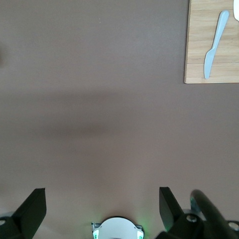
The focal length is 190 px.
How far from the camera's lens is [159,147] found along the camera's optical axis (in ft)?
2.030

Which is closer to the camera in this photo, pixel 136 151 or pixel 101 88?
pixel 101 88

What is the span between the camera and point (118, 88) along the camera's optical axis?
0.573 metres

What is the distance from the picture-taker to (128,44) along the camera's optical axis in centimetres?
54.0

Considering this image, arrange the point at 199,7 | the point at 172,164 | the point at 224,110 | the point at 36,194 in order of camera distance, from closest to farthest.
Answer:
the point at 36,194, the point at 199,7, the point at 224,110, the point at 172,164

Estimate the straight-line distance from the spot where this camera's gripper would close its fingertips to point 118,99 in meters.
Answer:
0.436

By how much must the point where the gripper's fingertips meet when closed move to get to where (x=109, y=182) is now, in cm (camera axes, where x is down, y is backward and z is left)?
(15.8, -49.7, 2.1)

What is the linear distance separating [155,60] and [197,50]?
0.112 metres

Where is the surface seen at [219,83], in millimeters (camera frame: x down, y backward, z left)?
(-103, -559, -288)

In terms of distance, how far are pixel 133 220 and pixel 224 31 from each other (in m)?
0.670

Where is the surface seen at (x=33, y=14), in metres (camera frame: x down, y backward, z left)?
(-0.292, -0.525, 0.238)

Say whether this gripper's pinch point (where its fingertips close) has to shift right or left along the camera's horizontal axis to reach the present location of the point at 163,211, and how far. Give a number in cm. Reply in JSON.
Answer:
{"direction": "right", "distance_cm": 4.5}

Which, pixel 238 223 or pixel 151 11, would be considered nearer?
pixel 238 223

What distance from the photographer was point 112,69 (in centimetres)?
55.9

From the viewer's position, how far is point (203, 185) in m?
0.651

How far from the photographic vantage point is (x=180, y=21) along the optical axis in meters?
0.519

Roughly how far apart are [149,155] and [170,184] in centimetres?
13.1

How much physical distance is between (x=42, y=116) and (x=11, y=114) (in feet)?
0.345

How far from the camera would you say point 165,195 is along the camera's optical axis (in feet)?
0.437

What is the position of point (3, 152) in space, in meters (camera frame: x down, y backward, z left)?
(0.113, -0.644, 0.395)

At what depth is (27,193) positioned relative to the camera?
0.685 m

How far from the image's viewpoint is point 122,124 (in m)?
0.603

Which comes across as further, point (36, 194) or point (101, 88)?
point (101, 88)

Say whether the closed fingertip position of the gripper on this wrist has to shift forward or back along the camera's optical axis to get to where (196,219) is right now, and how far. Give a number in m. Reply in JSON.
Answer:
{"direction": "back", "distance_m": 0.061}

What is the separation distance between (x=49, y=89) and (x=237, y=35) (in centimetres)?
54.6

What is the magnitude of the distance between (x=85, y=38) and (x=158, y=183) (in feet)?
1.687

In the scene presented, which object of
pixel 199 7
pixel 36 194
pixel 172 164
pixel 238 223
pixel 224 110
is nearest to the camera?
pixel 238 223
